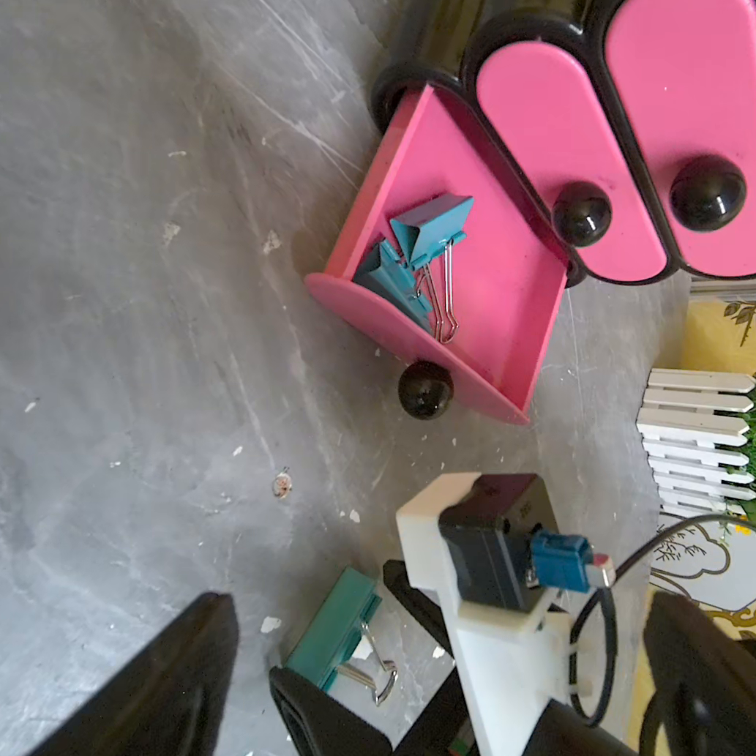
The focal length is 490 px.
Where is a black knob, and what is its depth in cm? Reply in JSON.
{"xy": [710, 187], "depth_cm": 21.1}
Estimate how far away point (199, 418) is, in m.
0.20
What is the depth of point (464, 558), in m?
0.15
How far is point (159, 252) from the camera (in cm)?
18.6
